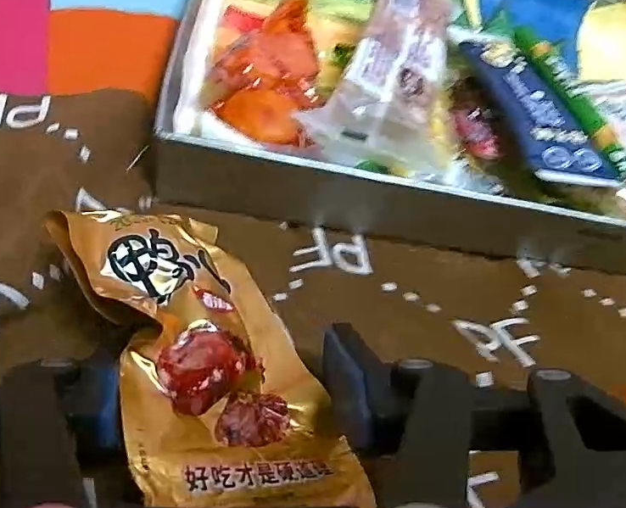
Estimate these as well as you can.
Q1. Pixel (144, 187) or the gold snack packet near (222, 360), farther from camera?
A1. pixel (144, 187)

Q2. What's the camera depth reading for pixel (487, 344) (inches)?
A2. approximately 8.3 inches

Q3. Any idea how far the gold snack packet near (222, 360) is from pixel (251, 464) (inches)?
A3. approximately 0.9 inches

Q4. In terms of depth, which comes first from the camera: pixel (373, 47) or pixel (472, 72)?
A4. pixel (373, 47)

